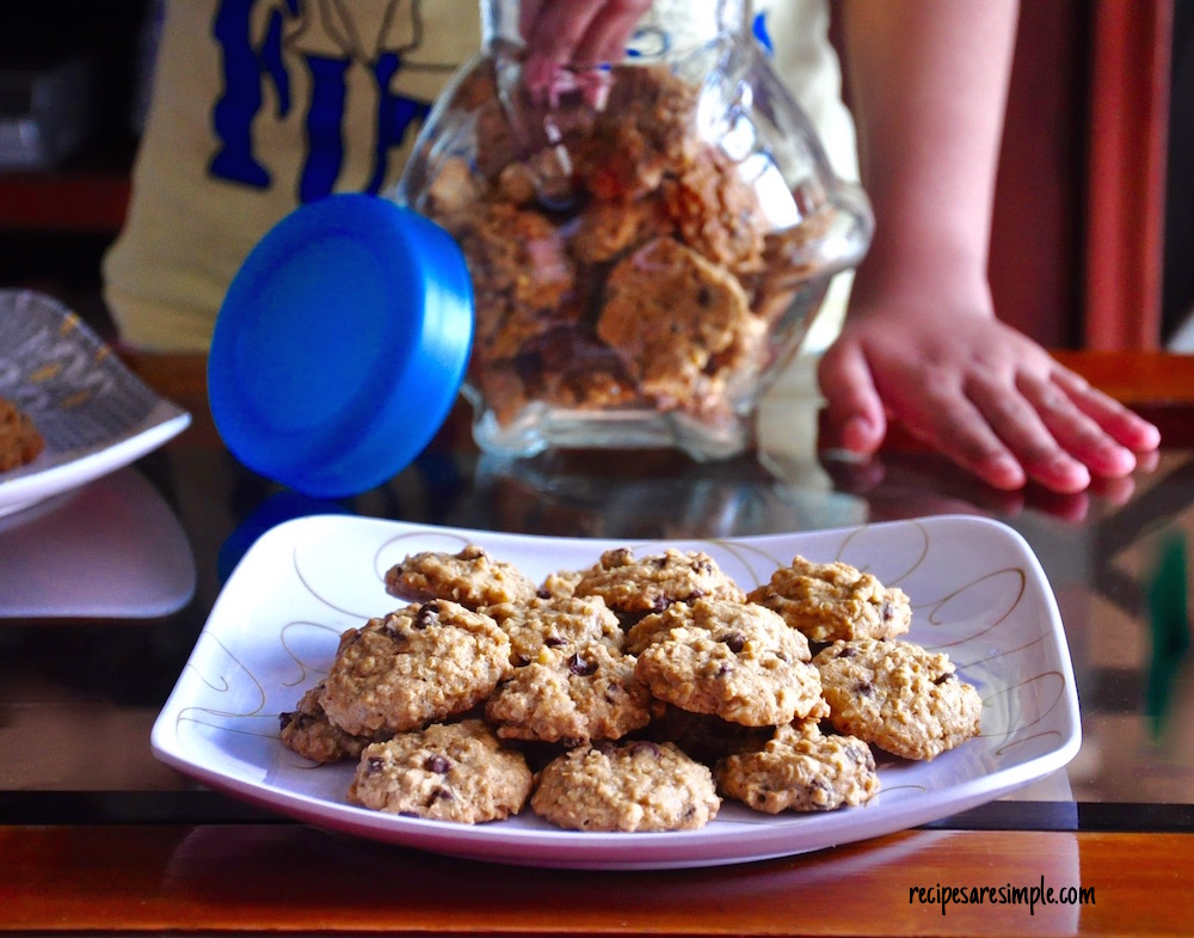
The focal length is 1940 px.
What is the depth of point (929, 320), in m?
0.833
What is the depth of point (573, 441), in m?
0.752
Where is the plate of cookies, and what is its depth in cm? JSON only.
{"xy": [625, 687], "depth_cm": 51.8}
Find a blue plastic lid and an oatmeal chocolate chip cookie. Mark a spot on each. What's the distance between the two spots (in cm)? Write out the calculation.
Blue plastic lid: at (342, 345), depth ≈ 69.8 cm
Oatmeal chocolate chip cookie: at (732, 664), depth ≈ 50.7 cm
Difference across the image ≈ 15.9 cm
Depth difference = 69.8 - 50.7 = 19.1 cm
Total distance = √(difference across the image² + depth difference²) = √(15.9² + 19.1²) = 24.9 cm
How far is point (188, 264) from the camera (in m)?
0.968
